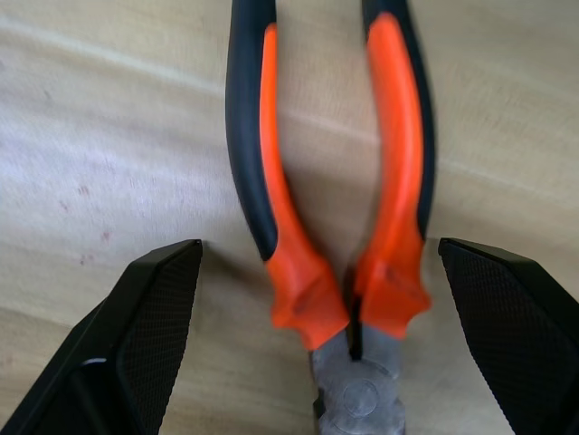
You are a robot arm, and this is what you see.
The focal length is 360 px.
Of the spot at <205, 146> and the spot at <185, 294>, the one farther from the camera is the spot at <205, 146>.
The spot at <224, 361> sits 10.2 cm from the camera.
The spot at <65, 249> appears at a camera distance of 10.0 cm.
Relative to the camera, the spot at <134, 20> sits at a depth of 10.4 cm.
